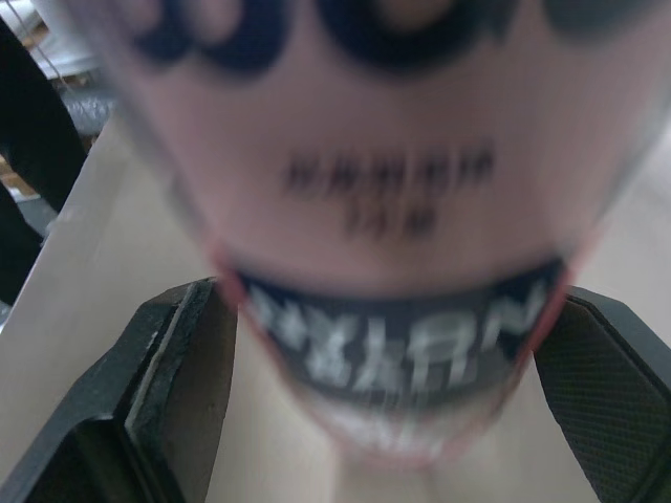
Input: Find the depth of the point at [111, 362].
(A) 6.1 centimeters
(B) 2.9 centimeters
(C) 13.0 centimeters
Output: A
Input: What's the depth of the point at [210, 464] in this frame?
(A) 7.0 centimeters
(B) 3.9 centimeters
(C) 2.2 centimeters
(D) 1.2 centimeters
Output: A
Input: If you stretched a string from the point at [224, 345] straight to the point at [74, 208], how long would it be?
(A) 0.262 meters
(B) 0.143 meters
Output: B
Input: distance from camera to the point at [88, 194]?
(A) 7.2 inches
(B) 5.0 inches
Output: A
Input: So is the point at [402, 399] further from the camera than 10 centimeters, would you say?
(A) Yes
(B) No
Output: B
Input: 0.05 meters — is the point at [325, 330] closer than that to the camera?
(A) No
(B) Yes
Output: A
